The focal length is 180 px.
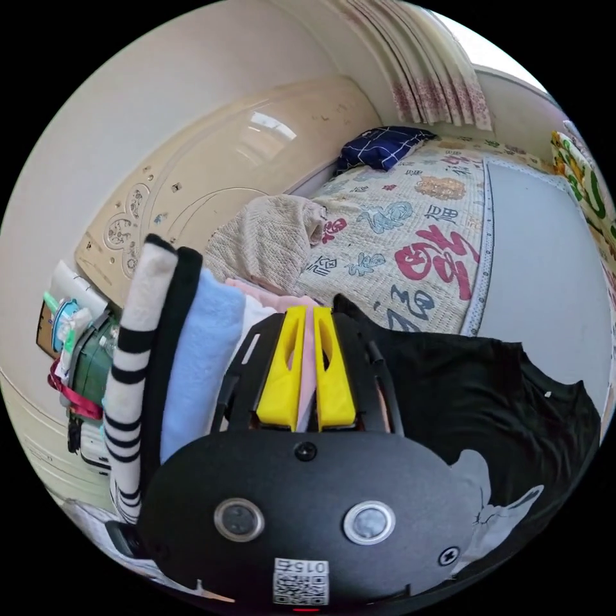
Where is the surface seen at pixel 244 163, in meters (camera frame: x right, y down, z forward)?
(-0.405, -0.961, 0.885)

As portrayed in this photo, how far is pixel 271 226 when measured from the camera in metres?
0.717

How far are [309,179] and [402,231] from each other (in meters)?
0.984

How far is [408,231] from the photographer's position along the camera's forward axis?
1.801 ft

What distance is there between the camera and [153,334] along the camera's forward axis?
0.362 feet

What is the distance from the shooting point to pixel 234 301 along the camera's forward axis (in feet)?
0.602

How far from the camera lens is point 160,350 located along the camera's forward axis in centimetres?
11.9

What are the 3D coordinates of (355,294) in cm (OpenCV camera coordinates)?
(14.5, -5.4, 53.5)

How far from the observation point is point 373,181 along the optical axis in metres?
0.832

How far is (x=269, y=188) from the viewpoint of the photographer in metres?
1.041

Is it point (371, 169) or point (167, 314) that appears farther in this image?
point (371, 169)

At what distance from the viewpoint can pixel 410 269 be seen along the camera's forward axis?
48.2 cm

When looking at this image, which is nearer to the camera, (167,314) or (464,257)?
(167,314)

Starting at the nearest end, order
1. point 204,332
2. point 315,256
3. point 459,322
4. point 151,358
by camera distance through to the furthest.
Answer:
point 151,358
point 204,332
point 459,322
point 315,256

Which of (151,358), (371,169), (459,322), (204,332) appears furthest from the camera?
(371,169)

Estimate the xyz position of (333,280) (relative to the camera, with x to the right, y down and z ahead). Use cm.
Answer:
(8.7, -10.8, 59.9)

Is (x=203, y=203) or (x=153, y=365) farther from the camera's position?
(x=203, y=203)

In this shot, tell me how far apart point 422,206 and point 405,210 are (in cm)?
8.1

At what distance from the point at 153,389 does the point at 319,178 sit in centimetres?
156.4

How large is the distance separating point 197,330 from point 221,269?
2.057ft

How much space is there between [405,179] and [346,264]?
26.53 inches

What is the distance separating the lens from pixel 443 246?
0.457 metres

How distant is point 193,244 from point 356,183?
104.8 centimetres
